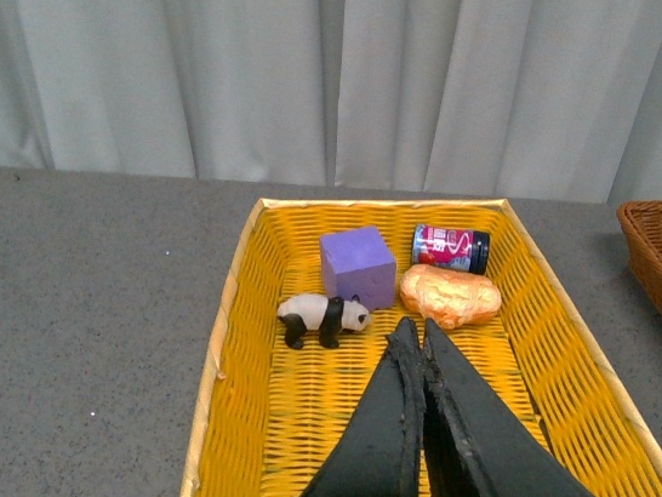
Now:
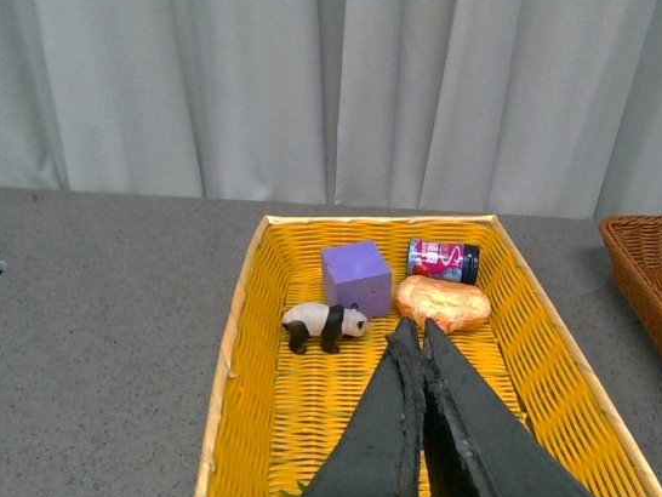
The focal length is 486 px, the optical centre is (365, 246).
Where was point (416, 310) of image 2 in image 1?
[422, 303]
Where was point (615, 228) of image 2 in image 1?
[634, 214]
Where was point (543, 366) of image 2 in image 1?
[559, 365]
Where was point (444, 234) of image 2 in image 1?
[451, 219]
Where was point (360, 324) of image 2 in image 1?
[361, 317]
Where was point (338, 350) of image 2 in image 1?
[338, 345]
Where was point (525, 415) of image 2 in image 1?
[539, 417]
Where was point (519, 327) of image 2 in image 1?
[532, 322]
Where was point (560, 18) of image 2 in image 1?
out of view
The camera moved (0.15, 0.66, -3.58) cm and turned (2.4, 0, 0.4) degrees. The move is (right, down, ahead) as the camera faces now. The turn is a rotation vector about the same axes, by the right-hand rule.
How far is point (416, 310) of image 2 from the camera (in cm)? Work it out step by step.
In image 1: (422, 303)
Lens distortion: small
Corrected for the turn = (422, 303) rotated by (-2.4, 0, -0.4) degrees = (423, 323)
Disparity in y = 323 - 310 = 13 px
Pixels from centre = 323 - 246 = 77 px
Depth = (focal length · move down - pixels from centre · move ahead) / disparity = (486 · 0.66 - 77 · (-3.58)) / 13 = (320.76 - (-275.66)) / 13 = 596.42 / 13 = 45.9 cm
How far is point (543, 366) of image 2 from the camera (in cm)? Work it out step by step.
In image 1: (559, 365)
Lens distortion: small
Corrected for the turn = (559, 365) rotated by (-2.4, 0, -0.4) degrees = (562, 385)
Disparity in x = 562 - 543 = 19 px
Pixels from centre = 562 - 365 = 197 px
Depth = (focal length · move right - pixels from centre · move ahead) / disparity = (486 · 0.15 - 197 · (-3.58)) / 19 = (72.9 - (-705.26)) / 19 = 778.16 / 19 = 41.0 cm
